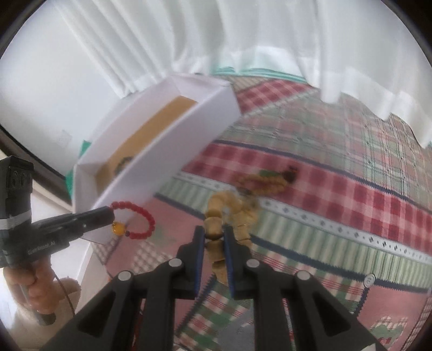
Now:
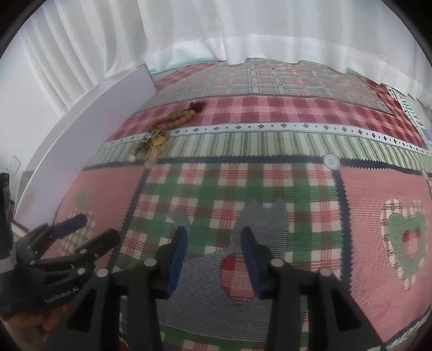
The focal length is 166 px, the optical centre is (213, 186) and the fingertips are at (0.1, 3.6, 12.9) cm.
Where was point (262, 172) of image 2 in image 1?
[322, 279]
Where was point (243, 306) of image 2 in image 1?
out of view
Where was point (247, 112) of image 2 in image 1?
[334, 202]
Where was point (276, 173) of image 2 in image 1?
[330, 282]
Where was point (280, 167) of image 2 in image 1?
[335, 279]
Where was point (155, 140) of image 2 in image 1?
[248, 212]
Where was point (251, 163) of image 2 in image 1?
[318, 269]
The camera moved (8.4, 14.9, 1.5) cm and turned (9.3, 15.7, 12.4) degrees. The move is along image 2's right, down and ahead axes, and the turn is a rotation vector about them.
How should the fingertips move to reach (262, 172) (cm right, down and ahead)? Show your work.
In image 1: (322, 279)
Lens distortion: too large to triangulate
Depth by eye: about 17.9 cm
Right of the camera: about 5.5 cm
Down from the camera: about -1.6 cm
Offset = (right, down, depth) - fingertips = (5.5, -1.6, 17.9) - (0.1, 3.6, 12.9) = (5.4, -5.2, 5.0) cm
Is that point where the fingertips would close? no
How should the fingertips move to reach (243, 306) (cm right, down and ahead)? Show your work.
In image 1: out of view, so can't triangulate
Depth by eye: about 11.1 cm
Right of the camera: about 2.6 cm
Down from the camera: about 10.1 cm
Offset = (right, down, depth) - fingertips = (2.6, 10.1, 11.1) - (0.1, 3.6, 12.9) = (2.5, 6.5, -1.8) cm
Is that point where the fingertips would close? no
